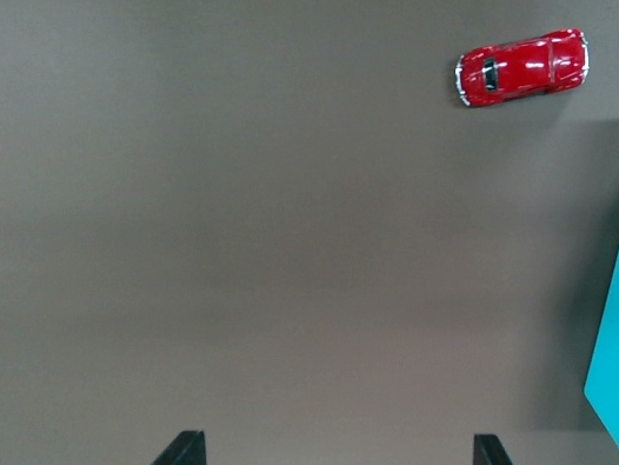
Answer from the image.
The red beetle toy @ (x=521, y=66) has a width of 4.2 centimetres.
